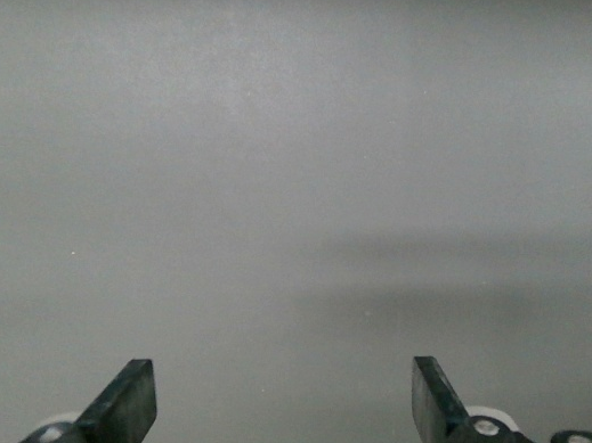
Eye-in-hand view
Query: Depth of the table at pixel x=285, y=392 from the viewer? Measure in cm. Use a full sentence.
Result: The estimated depth of the table at pixel x=285, y=392 from the camera is 62.3 centimetres.
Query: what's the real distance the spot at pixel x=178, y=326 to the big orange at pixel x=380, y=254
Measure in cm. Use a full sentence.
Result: I don't see the big orange anywhere in the frame.
